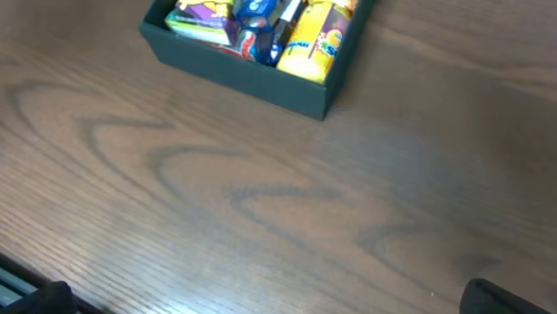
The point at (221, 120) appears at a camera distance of 0.44 m.
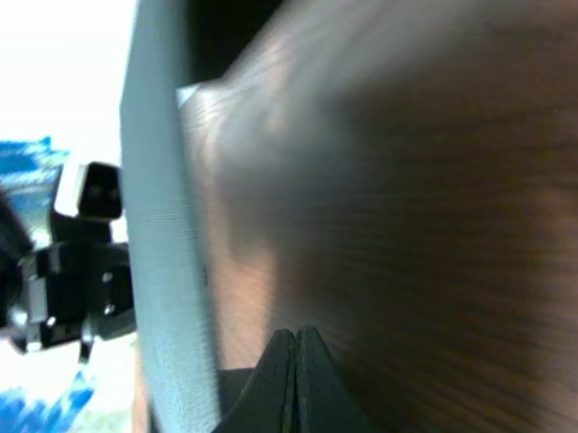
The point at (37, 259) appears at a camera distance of 0.25 m.
